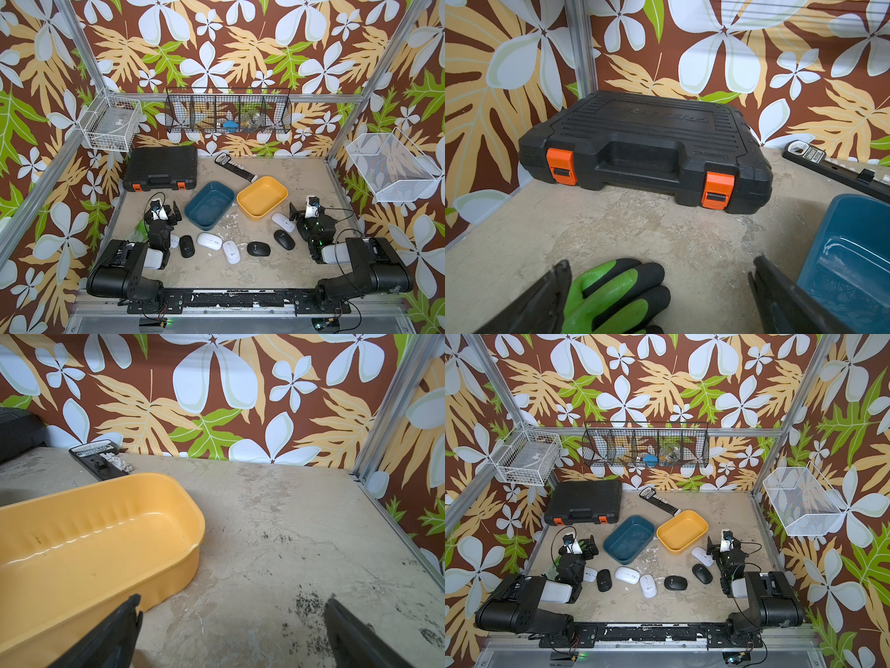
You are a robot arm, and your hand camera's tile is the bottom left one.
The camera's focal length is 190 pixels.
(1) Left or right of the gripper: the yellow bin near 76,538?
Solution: Left!
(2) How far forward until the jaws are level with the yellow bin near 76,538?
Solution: It's 13.9 cm.
